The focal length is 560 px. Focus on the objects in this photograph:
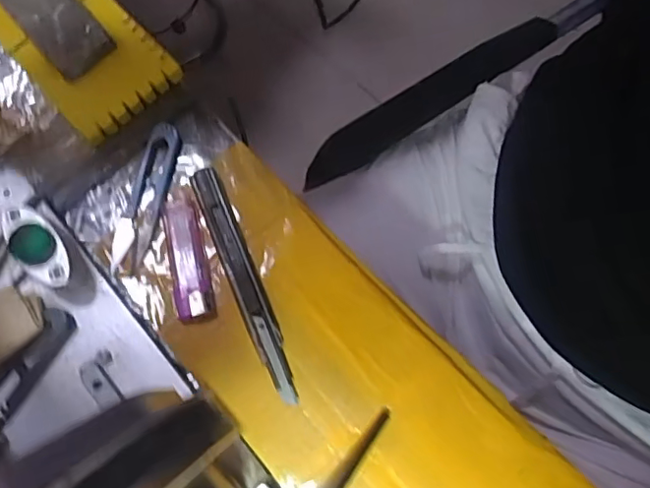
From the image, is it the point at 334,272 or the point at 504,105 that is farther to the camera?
the point at 504,105

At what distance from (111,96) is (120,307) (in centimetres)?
14.5

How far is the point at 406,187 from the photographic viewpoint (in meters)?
0.543

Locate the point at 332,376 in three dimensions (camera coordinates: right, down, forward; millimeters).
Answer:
(5, 80, 339)

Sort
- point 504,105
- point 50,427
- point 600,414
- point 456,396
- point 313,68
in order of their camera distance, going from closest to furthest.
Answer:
point 50,427 → point 456,396 → point 600,414 → point 504,105 → point 313,68

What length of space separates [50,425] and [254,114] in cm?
112.5

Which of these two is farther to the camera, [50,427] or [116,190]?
[116,190]

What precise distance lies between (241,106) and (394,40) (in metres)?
0.424

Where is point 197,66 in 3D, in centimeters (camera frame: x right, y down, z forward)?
(-29.4, -40.8, 126.5)

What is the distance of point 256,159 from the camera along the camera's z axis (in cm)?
37.5

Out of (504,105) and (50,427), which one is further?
(504,105)

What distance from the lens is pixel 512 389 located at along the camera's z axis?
0.496 metres

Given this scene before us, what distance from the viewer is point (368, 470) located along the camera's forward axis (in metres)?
0.324

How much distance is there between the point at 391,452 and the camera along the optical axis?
326mm

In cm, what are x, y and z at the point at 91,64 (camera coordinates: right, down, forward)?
(-16.2, -12.5, 37.9)

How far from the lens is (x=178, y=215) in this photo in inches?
14.00

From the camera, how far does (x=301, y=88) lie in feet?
4.536

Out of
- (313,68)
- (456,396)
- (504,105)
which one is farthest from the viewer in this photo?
(313,68)

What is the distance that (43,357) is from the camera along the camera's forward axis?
0.317 meters

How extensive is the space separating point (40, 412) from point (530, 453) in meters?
0.283

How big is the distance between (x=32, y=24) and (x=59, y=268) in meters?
0.189

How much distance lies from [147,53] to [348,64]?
3.549 feet

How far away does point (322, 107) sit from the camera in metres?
1.407
